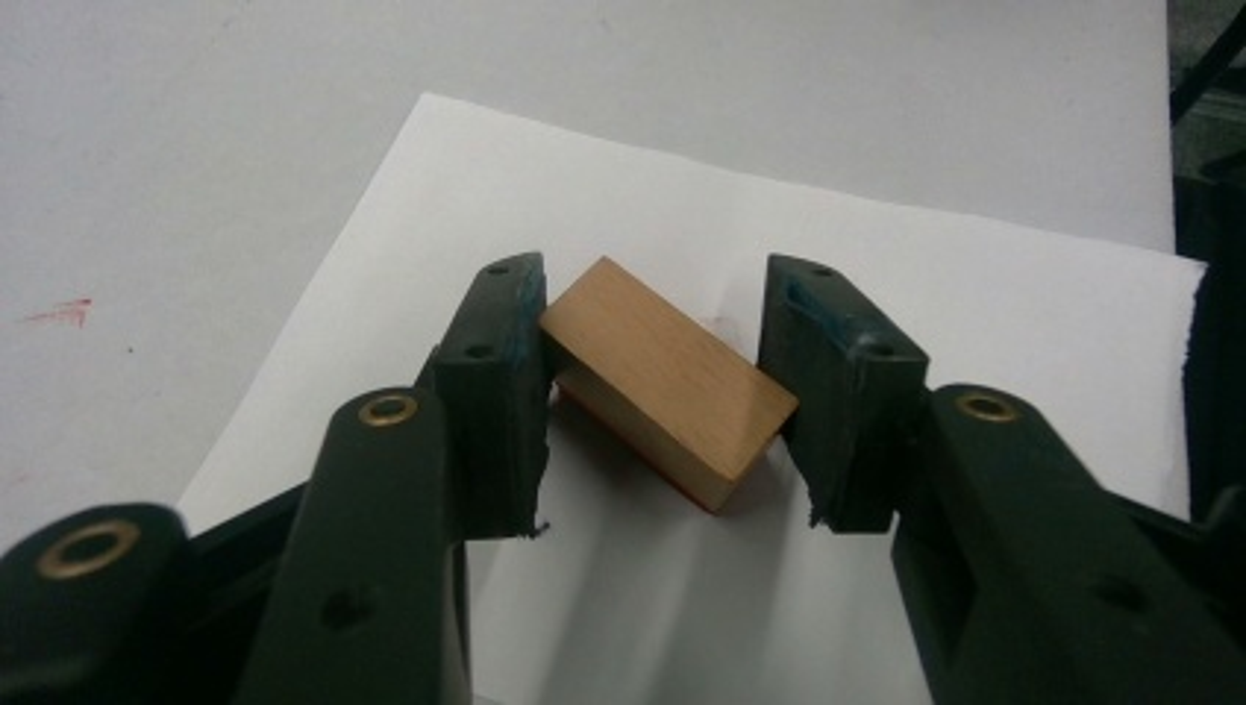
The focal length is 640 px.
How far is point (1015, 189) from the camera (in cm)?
12.7
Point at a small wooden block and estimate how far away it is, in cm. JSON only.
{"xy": [665, 380], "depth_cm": 8.3}
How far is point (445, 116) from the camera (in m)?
0.138
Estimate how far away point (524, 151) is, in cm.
13.3
